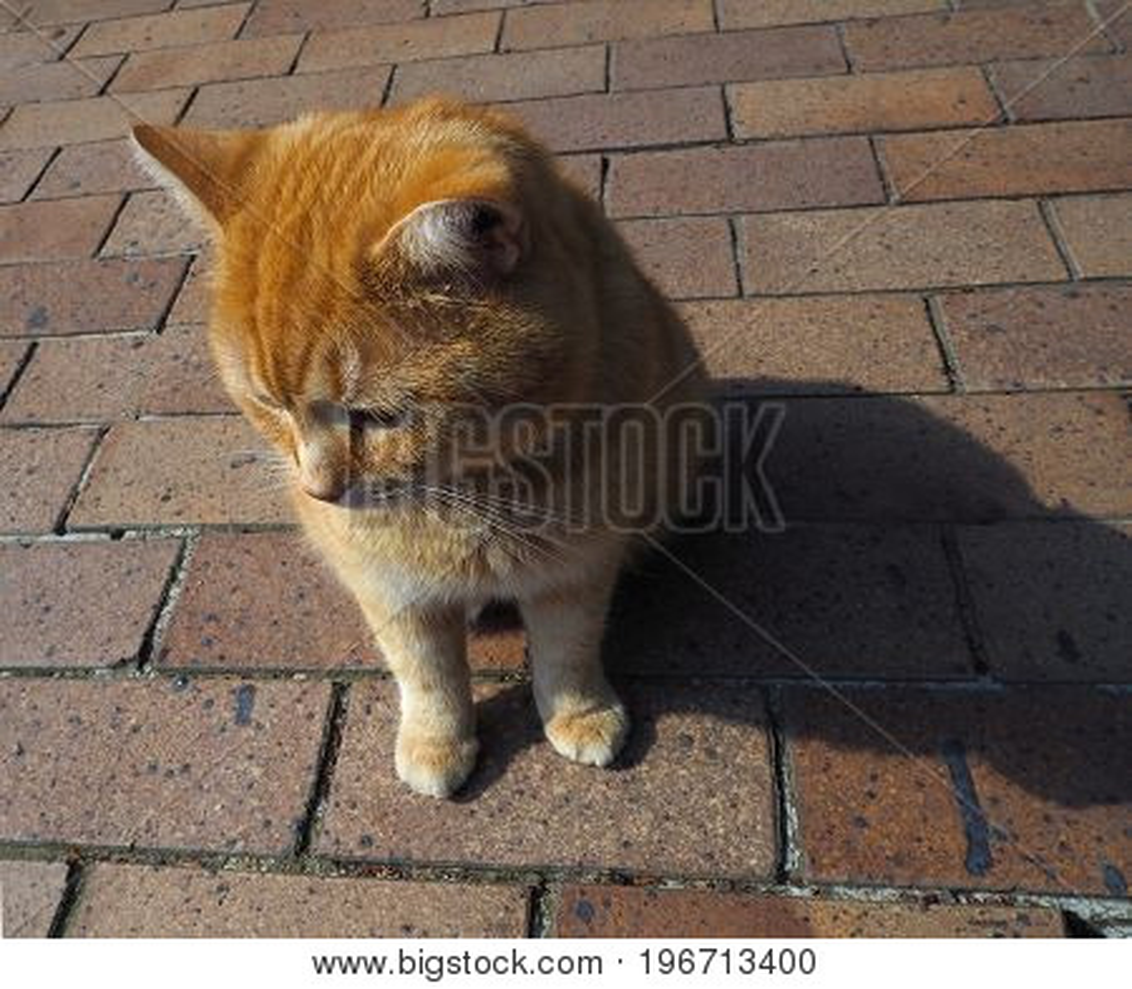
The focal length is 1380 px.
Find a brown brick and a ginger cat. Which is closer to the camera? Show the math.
Brown brick: at (781, 917), depth: about 58.5 cm
Ginger cat: at (431, 346), depth: about 51.1 cm
Compare the depths: 51.1 < 58.5
Closer: ginger cat
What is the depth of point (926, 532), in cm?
71.3
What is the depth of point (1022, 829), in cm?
60.0
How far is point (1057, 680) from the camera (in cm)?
64.6
